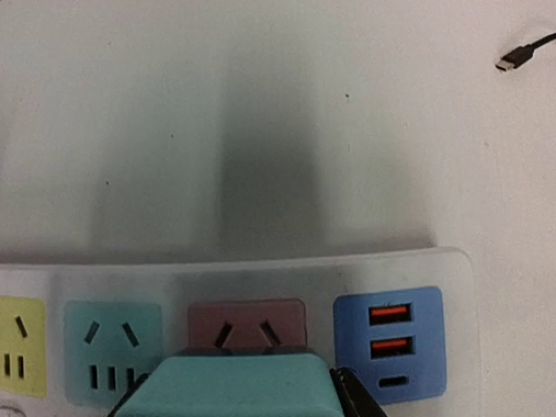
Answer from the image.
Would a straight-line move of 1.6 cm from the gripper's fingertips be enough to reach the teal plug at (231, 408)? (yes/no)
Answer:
no
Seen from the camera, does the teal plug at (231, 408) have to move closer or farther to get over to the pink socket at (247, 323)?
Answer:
farther
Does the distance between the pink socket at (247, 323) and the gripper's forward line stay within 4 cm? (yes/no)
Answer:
yes
